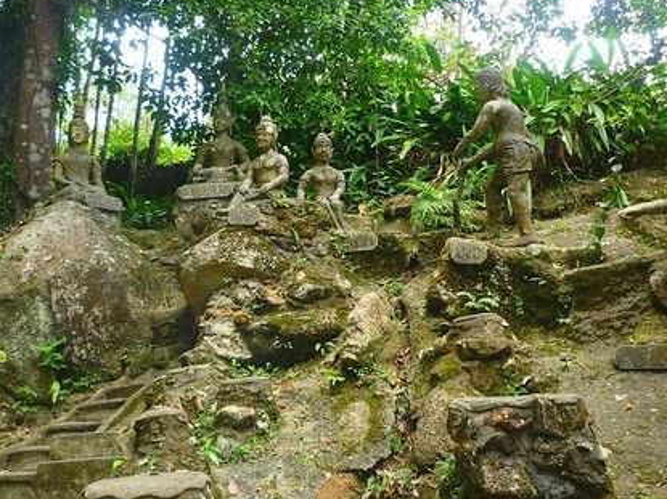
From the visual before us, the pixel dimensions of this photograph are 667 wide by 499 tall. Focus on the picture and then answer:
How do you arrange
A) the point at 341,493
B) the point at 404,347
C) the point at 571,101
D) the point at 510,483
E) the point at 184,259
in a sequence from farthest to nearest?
the point at 571,101, the point at 184,259, the point at 404,347, the point at 341,493, the point at 510,483

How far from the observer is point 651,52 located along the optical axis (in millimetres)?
3467

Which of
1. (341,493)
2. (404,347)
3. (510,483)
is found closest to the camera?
(510,483)

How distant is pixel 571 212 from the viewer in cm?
821

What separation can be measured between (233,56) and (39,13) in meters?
2.89

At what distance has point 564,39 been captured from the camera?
533 cm

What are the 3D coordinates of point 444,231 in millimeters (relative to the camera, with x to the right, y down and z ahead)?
(1132, -185, 6885)

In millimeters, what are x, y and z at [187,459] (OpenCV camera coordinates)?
(-910, 1304, 4258)

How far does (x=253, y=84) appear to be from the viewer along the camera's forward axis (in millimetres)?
9993

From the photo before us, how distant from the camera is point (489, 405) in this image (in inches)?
139

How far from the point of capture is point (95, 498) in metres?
3.46

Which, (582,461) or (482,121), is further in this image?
(482,121)

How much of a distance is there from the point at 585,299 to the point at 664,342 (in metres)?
0.75

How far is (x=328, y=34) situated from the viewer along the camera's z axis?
9860 mm

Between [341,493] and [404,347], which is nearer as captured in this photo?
[341,493]

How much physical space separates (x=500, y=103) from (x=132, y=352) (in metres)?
4.82

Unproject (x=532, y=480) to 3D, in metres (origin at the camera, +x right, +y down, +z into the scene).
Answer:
(0.98, 1.13, 3.39)

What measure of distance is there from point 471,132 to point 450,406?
10.8 feet

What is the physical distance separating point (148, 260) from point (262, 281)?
2.96 metres

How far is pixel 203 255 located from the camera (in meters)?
6.58

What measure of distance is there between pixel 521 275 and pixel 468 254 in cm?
51

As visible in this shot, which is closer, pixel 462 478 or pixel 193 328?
pixel 462 478

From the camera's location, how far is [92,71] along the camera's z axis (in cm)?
1140
